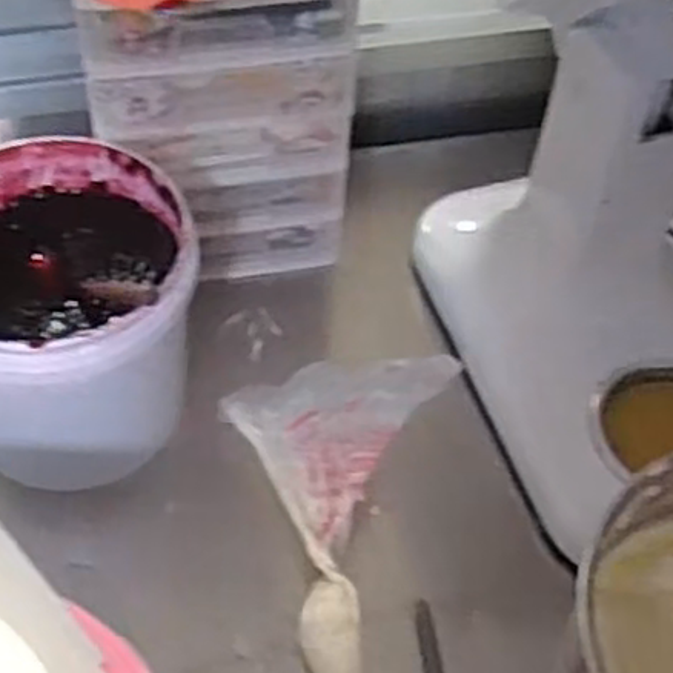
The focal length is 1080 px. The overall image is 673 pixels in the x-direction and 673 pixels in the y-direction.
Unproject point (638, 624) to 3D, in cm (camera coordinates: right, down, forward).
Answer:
(17.2, 16.5, 64.5)

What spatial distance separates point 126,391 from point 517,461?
293 millimetres

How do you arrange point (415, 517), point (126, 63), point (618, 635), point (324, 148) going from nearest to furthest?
point (618, 635) < point (126, 63) < point (324, 148) < point (415, 517)

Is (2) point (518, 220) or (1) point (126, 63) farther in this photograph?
(2) point (518, 220)

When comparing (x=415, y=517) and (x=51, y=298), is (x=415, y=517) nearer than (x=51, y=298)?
No

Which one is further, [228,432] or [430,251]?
[430,251]

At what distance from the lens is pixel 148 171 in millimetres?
770

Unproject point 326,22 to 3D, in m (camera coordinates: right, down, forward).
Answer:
(-0.007, -0.222, 0.756)

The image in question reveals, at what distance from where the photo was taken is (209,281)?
3.093ft

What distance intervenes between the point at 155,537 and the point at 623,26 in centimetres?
47.9

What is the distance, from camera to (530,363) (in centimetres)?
84.2

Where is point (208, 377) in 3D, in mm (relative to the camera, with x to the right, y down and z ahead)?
(-103, 33, 859)

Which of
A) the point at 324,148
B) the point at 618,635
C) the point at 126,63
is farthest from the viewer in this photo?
the point at 324,148

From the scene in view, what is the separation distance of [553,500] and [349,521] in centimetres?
14.9

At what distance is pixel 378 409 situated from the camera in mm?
800

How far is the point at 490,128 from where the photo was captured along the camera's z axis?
1048 mm

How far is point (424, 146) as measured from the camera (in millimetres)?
1069

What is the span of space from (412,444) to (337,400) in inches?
9.82

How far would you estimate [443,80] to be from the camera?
1029 millimetres

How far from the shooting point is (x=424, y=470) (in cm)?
103.9

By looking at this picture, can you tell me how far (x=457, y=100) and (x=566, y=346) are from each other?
0.311 metres

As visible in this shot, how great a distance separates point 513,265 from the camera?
0.862 metres

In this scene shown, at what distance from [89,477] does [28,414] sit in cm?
7.6
